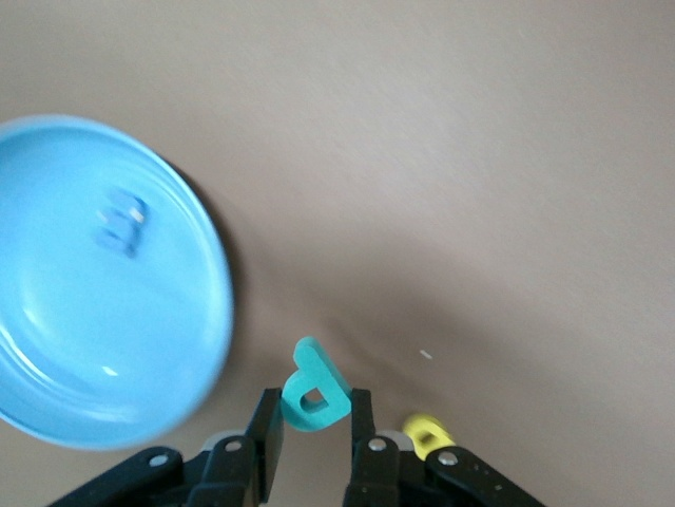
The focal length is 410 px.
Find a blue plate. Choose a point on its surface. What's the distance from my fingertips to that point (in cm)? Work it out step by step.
Where the fingertips would meet: pixel (315, 412), depth ~ 16.4 cm
Blue plate: pixel (116, 289), depth ~ 25.7 cm
Forward = object depth - fingertip depth = 25.7 - 16.4 = 9.3 cm
Right of the fingertips ~ -13.2 cm
Down from the fingertips ~ -4.2 cm
Distance = sqrt(forward**2 + right**2 + down**2) = sqrt(9.3**2 + (-13.2)**2 + (-4.2)**2) = 16.7 cm
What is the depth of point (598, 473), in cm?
24.0
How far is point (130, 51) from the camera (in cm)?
24.1
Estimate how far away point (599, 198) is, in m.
0.220
